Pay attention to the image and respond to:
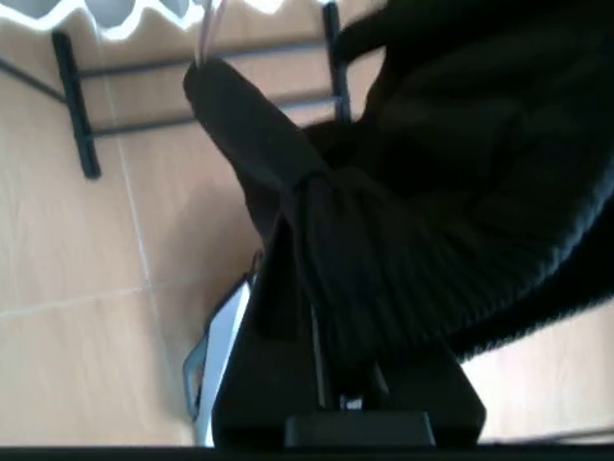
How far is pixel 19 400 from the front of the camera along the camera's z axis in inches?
45.49

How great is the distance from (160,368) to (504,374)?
1184 mm

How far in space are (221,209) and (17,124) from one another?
0.601m

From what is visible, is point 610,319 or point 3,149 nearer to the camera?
point 3,149

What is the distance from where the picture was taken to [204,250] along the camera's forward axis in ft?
4.069

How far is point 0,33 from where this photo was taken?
1.078 m

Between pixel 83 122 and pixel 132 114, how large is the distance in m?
0.130

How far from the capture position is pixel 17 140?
111.6 centimetres

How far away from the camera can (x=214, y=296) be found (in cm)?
125.5

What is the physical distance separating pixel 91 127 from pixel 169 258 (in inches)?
16.76

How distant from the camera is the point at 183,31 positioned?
3.849 feet

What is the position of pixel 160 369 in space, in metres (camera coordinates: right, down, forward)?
(-0.440, 0.415, 1.236)

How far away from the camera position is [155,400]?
1.240 metres

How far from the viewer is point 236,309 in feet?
3.273

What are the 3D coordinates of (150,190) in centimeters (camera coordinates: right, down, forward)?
(-45.5, -11.7, 119.7)

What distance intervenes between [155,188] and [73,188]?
0.224 meters

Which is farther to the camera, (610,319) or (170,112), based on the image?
(610,319)

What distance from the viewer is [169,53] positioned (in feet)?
3.840

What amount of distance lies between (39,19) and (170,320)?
2.936 feet

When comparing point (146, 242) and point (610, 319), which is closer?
point (146, 242)

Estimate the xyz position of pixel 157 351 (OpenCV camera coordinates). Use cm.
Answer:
(-44.5, 36.0, 123.1)
